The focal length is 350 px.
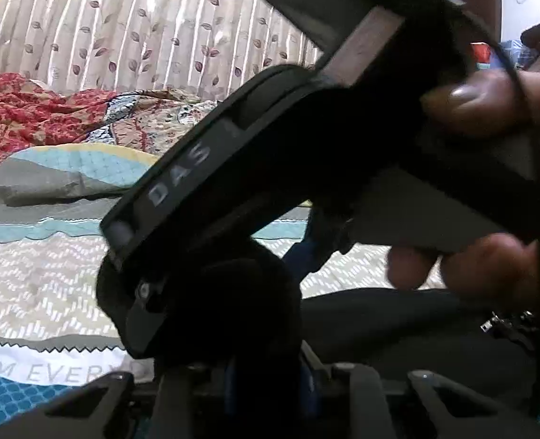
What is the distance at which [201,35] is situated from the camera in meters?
1.276

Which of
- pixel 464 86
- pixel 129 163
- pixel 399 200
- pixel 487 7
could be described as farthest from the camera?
pixel 487 7

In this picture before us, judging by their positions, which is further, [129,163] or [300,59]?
[300,59]

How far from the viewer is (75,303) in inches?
12.19

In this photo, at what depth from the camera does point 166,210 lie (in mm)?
95

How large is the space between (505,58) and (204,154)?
0.327 ft

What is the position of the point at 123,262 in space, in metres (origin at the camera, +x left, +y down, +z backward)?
(0.042, 0.012, -0.095)

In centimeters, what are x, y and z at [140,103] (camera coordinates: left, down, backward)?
(38.2, -35.7, -96.9)

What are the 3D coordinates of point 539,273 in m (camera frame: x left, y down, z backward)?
(-0.085, 0.014, -0.087)

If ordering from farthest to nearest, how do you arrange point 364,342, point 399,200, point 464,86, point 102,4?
point 102,4 > point 364,342 > point 399,200 > point 464,86

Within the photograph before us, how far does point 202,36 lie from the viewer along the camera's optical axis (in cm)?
127.9

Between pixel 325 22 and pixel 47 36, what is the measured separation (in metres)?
1.494

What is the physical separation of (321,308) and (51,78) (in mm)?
1411

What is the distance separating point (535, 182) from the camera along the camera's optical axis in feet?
0.299

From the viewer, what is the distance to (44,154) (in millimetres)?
702

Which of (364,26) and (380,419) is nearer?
(380,419)

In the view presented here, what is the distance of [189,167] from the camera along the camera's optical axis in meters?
0.098

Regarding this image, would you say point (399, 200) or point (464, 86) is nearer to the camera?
point (464, 86)

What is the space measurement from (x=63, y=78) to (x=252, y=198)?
4.790 feet

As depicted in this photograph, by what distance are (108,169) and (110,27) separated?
0.861 m

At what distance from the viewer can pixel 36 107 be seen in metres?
0.880

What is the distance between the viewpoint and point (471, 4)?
63.77 inches

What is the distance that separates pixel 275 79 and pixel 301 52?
1.499 m
